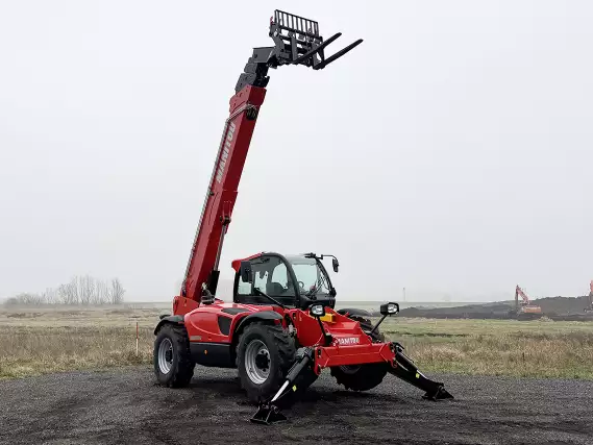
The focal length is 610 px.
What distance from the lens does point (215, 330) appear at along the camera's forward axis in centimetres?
1114

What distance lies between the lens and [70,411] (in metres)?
9.71

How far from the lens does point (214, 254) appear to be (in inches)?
502

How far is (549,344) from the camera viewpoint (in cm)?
2148

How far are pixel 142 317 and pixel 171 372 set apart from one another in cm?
6130

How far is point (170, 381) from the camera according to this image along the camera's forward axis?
1209cm

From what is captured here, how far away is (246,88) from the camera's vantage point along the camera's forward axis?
12.4 metres

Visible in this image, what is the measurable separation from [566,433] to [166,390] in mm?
7207

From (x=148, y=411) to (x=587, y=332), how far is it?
29362mm

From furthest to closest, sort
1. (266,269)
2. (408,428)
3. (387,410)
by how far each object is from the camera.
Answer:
1. (266,269)
2. (387,410)
3. (408,428)

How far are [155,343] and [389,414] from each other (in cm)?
590

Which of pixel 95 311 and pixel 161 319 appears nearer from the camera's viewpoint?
pixel 161 319

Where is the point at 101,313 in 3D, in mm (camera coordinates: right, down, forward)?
(-24848, 11557, 77131)

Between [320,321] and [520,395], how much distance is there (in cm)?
394

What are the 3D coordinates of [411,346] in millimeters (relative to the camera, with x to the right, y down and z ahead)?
(4090, 4429, 21867)

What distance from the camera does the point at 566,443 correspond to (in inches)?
278

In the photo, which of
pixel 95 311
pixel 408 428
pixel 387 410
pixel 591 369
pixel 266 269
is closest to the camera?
pixel 408 428

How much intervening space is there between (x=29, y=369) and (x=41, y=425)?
25.5 feet

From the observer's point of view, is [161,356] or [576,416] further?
[161,356]

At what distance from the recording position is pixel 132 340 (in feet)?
79.4

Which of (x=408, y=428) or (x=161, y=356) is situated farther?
(x=161, y=356)

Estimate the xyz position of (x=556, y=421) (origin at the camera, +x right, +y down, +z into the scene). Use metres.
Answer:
(3.52, 2.70, 8.35)

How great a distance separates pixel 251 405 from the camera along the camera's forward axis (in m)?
9.70
